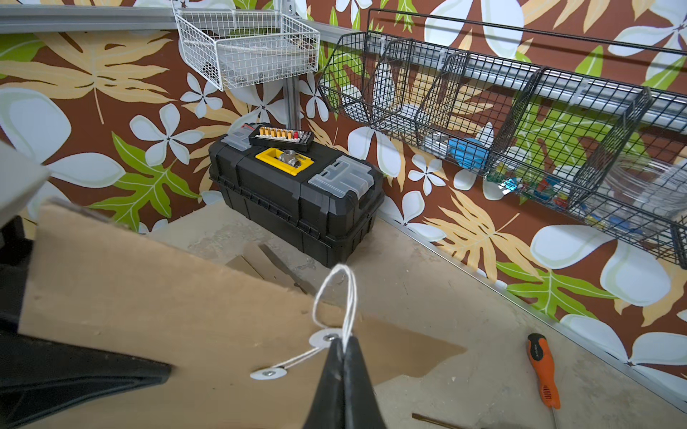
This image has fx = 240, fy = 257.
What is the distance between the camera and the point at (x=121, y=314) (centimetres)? 9.4 cm.
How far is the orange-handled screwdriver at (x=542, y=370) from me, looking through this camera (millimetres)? 411 mm.
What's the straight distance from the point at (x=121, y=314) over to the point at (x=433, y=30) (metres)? 0.560 m.
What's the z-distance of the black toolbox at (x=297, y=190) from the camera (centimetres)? 47.4 cm.
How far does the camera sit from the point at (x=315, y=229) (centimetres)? 48.4 cm.
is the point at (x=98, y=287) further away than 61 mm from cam Yes.
